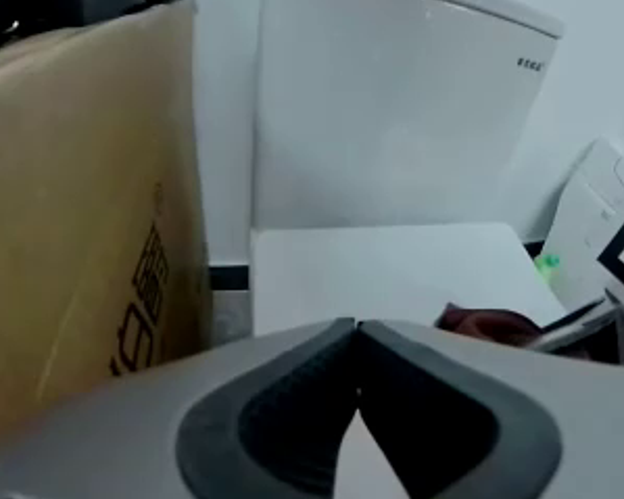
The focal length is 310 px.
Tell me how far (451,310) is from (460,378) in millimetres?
197

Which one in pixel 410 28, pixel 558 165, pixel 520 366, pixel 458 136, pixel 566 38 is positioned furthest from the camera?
pixel 558 165

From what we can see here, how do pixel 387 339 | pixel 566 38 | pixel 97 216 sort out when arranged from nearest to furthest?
1. pixel 387 339
2. pixel 97 216
3. pixel 566 38

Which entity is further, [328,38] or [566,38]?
[566,38]

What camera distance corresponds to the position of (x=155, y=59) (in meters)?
0.248

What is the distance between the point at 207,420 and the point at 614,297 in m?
0.177

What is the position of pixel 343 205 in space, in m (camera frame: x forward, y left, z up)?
(0.385, -0.038, 0.053)

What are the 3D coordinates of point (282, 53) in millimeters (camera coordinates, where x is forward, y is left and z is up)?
(249, 31, 174)

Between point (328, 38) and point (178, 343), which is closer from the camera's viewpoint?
point (328, 38)

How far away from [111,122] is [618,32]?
970mm

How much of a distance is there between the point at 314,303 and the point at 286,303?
0.082 ft

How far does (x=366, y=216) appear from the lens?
0.403 m

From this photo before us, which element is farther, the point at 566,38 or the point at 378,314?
the point at 566,38

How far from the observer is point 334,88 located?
0.277 metres

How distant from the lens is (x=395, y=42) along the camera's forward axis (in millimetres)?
246

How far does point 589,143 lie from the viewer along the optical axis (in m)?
0.639

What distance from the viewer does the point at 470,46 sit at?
0.826 feet

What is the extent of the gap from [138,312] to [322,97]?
262mm

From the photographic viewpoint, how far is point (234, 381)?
8.0 centimetres

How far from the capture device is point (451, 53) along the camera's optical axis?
0.840 ft

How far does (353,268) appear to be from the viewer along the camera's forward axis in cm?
33.2

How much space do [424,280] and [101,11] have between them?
364 mm

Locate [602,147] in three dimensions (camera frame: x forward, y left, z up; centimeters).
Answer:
(58.0, -74.5, 22.7)
